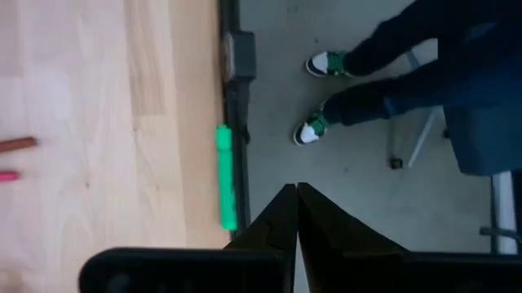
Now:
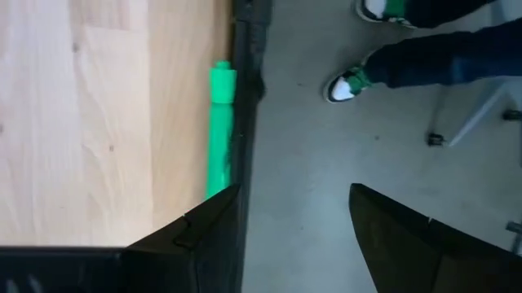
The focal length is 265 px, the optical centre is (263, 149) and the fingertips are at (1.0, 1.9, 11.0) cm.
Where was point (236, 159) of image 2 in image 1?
[237, 186]
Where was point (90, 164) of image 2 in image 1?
[143, 201]
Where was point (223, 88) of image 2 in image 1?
[225, 140]
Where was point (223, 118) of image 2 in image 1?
[226, 159]
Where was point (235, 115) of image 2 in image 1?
[233, 157]
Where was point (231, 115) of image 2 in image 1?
[230, 157]
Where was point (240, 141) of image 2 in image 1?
[239, 178]
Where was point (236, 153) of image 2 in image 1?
[238, 186]
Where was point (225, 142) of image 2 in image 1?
[229, 176]
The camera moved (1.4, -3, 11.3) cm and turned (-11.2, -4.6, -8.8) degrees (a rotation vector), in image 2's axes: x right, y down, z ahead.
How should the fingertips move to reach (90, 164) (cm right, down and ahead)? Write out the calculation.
Match in image 1: (143, 201)
Lens distortion: small
Corrected for the turn = (143, 201) rotated by (11.2, 4.6, 8.8) degrees = (167, 131)
Parallax in x = 167 - 90 = 77 px
Pixels from centre = 167 - 263 = -96 px
Depth = (focal length * move right - pixels from centre * move ahead) / parallax = (265 * 1.4 - (-96) * 11.3) / 77 = (371 - (-1084.8)) / 77 = 1455.8 / 77 = 18.9 cm
Right of the camera = (x - centre x) * depth / focal length = (90 - 263) * 18.9 / 265 = -12.3 cm
Down from the camera = (y - centre y) * depth / focal length = (164 - 149) * 18.9 / 265 = 1.1 cm
From the fingertips = (right, down, depth) - fingertips = (-12.3, 1.1, 18.9) - (1.0, 1.9, 11.0) = (-13.3, -0.8, 7.9) cm
Between the fingers? no
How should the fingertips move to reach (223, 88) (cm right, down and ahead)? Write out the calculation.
Match in image 1: (225, 140)
Lens distortion: small
Corrected for the turn = (225, 140) rotated by (11.2, 4.6, 8.8) degrees = (252, 83)
Parallax in x = 252 - 223 = 29 px
Pixels from centre = 252 - 263 = -11 px
Depth = (focal length * move right - pixels from centre * move ahead) / parallax = (265 * 1.4 - (-11) * 11.3) / 29 = (371 - (-124.3)) / 29 = 495.3 / 29 = 17.1 cm
Right of the camera = (x - centre x) * depth / focal length = (223 - 263) * 17.1 / 265 = -2.6 cm
Down from the camera = (y - centre y) * depth / focal length = (88 - 149) * 17.1 / 265 = -3.9 cm
From the fingertips = (right, down, depth) - fingertips = (-2.6, -3.9, 17.1) - (1.0, 1.9, 11.0) = (-3.6, -5.8, 6.1) cm
Between the fingers? no
